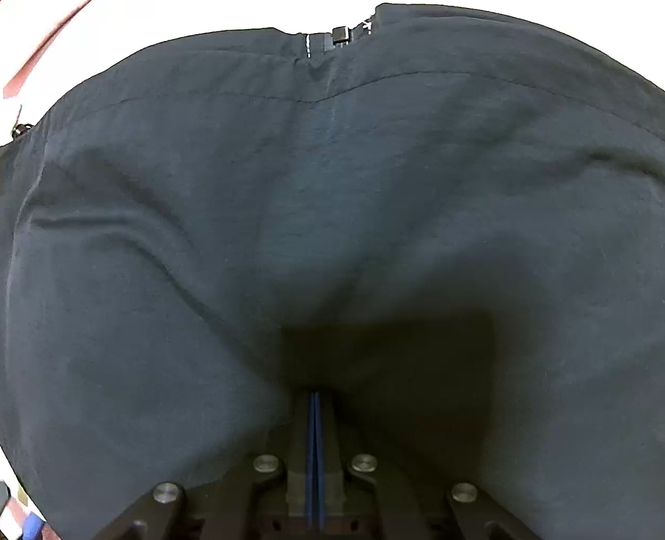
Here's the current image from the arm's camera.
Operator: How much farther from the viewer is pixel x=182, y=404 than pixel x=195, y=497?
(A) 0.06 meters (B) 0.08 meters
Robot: (A)
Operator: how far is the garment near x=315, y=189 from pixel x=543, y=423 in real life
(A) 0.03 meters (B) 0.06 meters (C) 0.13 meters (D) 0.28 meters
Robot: (C)
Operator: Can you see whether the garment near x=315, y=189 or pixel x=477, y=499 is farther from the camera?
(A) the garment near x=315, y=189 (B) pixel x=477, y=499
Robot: (A)
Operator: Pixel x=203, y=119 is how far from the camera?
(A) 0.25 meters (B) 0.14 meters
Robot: (B)
